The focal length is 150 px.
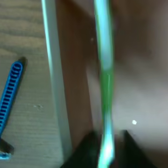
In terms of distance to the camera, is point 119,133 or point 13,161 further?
point 13,161

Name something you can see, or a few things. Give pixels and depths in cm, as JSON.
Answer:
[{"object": "blue razor", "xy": [3, 112], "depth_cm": 18.0}]

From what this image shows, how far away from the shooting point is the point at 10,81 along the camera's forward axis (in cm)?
17.6

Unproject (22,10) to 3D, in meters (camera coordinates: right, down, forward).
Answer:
(-0.066, -0.080, 0.173)

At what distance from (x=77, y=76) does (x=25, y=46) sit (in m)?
0.066

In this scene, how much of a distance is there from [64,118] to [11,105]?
0.063m

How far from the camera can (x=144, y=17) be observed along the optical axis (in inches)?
5.78

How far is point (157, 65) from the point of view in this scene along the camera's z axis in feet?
0.489

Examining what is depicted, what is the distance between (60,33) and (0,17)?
7.0 centimetres

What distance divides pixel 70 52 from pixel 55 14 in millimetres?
43

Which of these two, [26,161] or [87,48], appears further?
[26,161]

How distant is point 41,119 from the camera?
181mm

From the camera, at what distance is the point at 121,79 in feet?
0.515

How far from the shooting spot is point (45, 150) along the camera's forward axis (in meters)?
0.183

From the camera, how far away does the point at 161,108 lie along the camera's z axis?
152mm

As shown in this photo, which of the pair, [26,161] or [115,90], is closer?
[115,90]

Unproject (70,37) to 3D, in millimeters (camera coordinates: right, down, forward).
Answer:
(-14, -50, 164)

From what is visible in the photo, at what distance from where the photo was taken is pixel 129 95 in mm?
157
